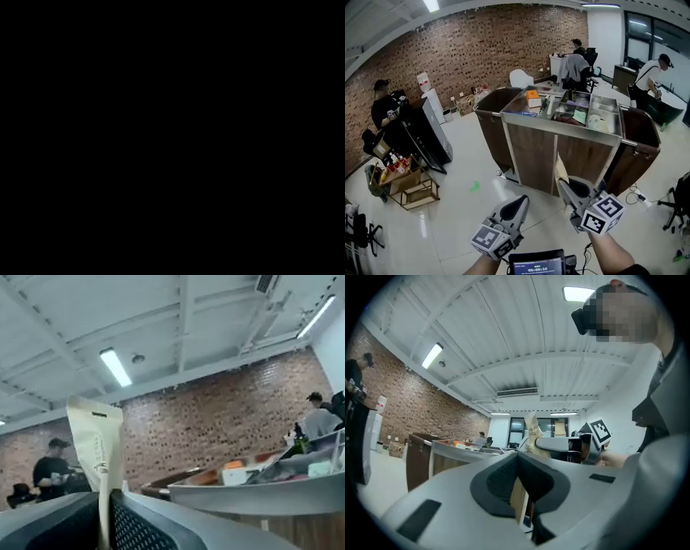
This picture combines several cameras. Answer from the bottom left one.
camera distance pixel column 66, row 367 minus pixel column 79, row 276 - 5.1 feet
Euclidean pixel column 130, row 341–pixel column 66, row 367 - 4.8 feet
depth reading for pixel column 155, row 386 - 15.0 feet
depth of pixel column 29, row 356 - 7.6 feet
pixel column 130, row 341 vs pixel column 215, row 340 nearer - pixel column 130, row 341
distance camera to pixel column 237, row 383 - 15.6 feet
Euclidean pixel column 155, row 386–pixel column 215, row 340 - 6.1 feet
